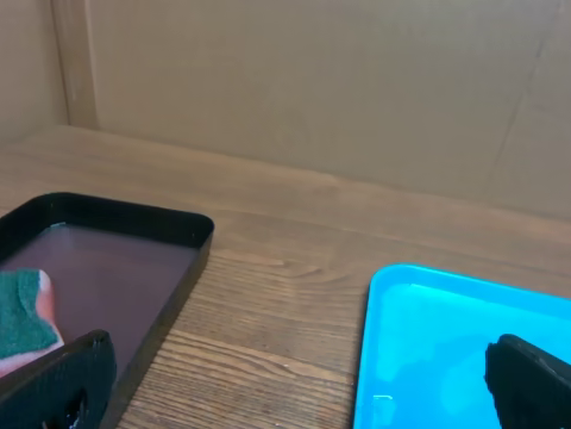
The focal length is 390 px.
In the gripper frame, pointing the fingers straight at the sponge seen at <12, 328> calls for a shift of 20cm left and 11cm down.
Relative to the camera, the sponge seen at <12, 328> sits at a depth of 26cm.
